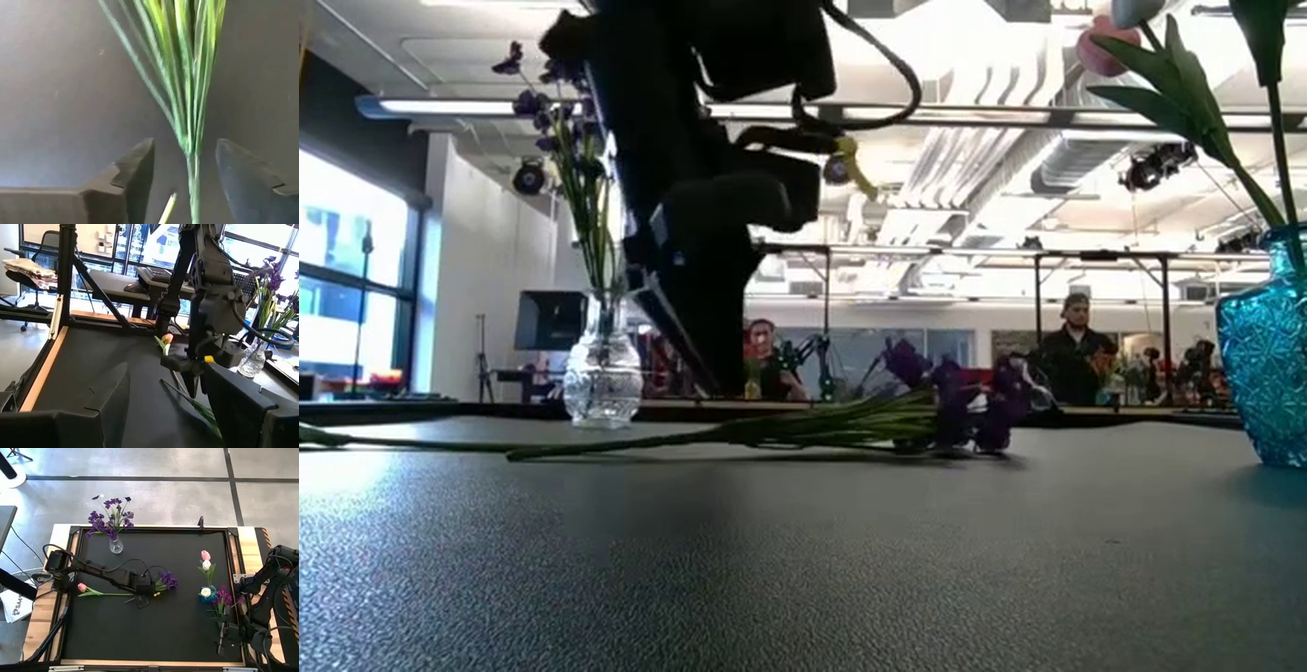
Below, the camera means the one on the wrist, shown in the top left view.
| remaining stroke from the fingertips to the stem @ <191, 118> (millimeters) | 20 |
